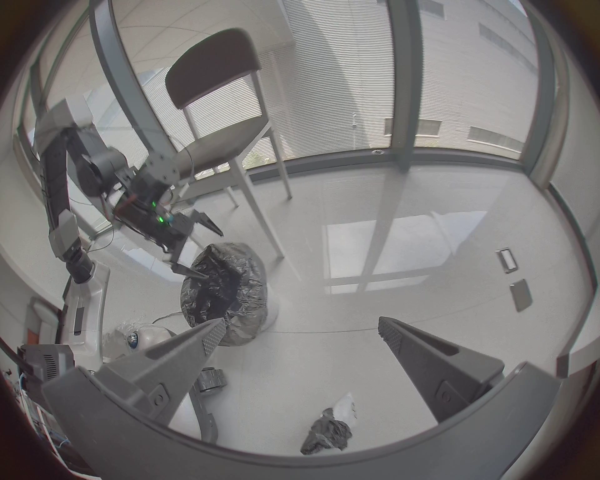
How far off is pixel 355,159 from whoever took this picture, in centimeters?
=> I'd estimate 88.9 centimeters.
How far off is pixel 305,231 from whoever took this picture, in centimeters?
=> I'd estimate 70.7 centimeters.
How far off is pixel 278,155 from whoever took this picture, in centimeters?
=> I'd estimate 68.6 centimeters.
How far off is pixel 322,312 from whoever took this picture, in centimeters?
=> I'd estimate 49.3 centimeters.
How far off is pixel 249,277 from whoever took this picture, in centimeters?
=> I'd estimate 34.5 centimeters.
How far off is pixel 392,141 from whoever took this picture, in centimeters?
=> I'd estimate 82.1 centimeters.
